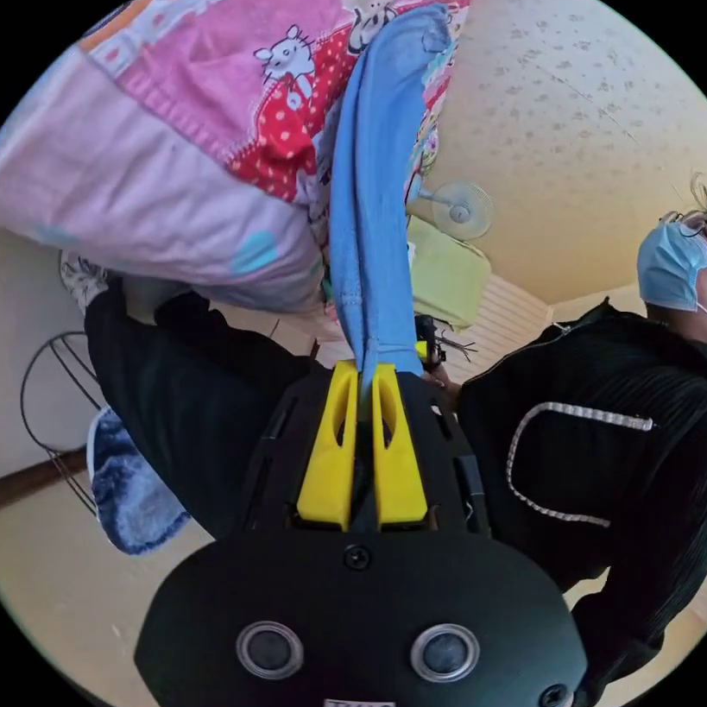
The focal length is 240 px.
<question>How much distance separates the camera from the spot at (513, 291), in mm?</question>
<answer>2730 millimetres</answer>
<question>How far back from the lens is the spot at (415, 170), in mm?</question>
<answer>1372 millimetres</answer>
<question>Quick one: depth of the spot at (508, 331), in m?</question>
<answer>2.758 metres</answer>
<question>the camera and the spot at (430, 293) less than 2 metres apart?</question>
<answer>No</answer>
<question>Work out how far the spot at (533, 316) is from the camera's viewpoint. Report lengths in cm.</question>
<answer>272.2 centimetres</answer>
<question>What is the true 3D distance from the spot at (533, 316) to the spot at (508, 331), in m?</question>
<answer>0.459 metres</answer>
